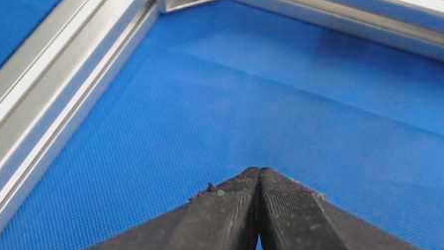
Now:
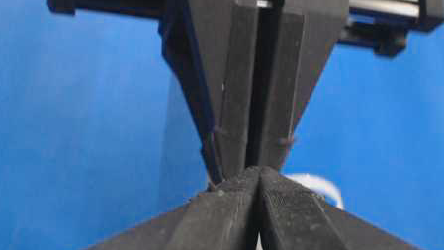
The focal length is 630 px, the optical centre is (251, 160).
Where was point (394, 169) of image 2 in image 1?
out of view
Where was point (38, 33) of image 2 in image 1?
hidden
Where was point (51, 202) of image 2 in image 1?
out of view
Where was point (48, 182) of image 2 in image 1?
out of view
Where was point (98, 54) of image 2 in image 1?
out of view
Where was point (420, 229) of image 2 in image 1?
out of view
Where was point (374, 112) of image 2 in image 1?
out of view
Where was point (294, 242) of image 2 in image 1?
on the gripper
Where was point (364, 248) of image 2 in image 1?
on the gripper
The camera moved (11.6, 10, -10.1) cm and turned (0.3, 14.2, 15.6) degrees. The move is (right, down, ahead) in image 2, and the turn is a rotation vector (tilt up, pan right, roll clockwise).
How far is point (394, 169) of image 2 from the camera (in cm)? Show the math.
Match in image 1: out of view, so can't triangulate
Depth by eye ≈ 31.4 cm
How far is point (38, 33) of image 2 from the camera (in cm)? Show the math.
Match in image 1: hidden, so can't triangulate
Depth by eye ≈ 35.4 cm
